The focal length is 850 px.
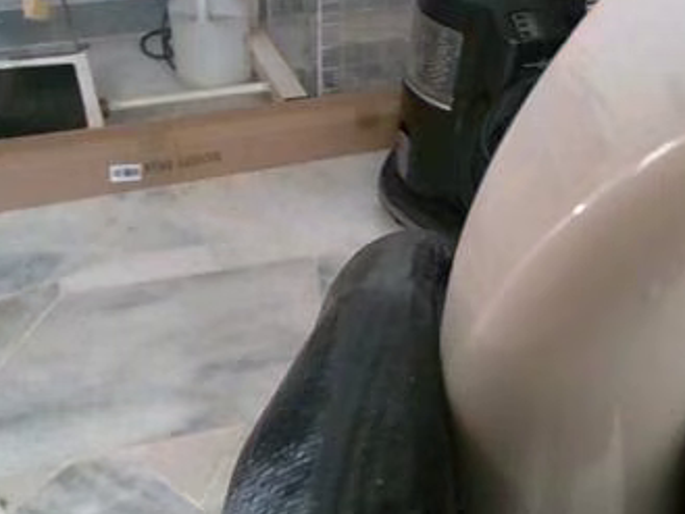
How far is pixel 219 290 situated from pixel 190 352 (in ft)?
0.421

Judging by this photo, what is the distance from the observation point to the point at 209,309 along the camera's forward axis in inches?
47.42

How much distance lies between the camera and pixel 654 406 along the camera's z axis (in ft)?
0.201

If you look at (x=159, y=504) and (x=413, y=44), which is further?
(x=413, y=44)

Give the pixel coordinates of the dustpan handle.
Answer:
(646, 196)

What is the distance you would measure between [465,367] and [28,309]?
122.3 centimetres

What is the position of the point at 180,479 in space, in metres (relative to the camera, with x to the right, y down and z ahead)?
(-0.181, 0.252, 0.979)

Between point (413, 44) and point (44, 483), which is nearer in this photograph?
point (44, 483)

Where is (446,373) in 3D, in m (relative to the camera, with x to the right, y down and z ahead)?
(0.009, 0.010, 0.068)

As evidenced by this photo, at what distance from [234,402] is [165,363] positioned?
0.388 feet

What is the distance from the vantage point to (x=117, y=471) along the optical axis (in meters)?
0.988

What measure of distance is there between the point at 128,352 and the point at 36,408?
0.131 meters

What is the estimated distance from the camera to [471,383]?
2.55 inches

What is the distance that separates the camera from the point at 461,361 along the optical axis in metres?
0.066

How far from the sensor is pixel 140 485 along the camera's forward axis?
3.190ft

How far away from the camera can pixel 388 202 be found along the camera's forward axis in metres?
1.312

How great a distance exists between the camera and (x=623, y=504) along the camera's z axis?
0.065 meters
